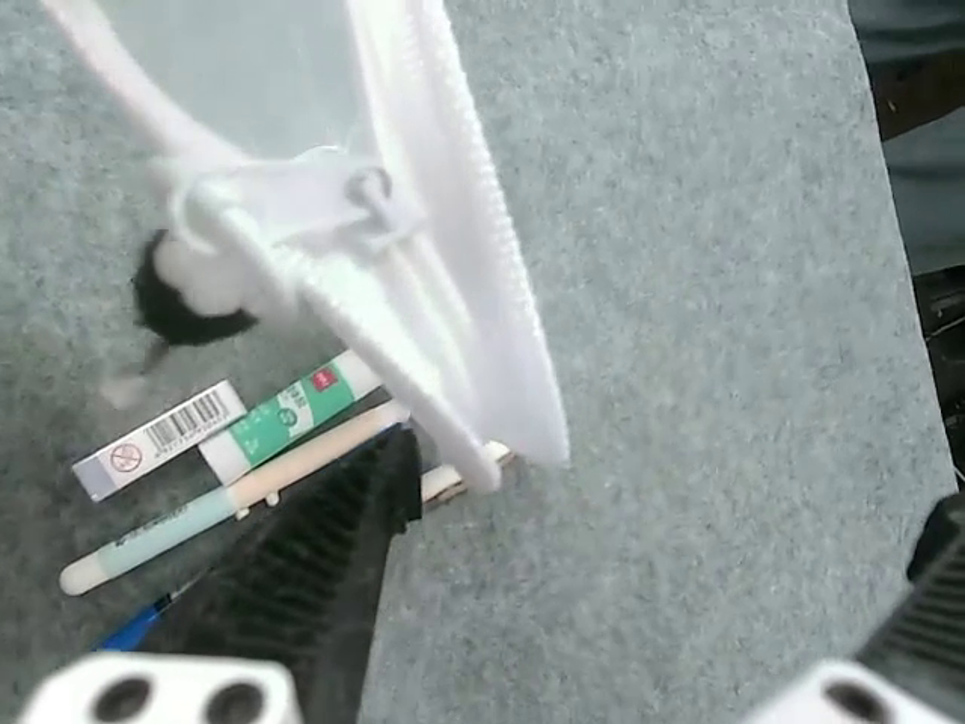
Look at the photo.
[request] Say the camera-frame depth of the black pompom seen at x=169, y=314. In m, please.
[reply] 0.262 m
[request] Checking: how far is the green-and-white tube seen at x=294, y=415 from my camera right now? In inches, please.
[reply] 10.4 in
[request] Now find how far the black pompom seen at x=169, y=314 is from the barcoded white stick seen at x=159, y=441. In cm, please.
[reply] 5.0 cm
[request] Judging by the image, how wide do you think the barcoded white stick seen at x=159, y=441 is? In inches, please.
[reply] 0.6 in
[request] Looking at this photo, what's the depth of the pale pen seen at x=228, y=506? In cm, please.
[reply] 25.6 cm
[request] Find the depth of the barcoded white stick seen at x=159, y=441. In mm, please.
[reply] 243 mm
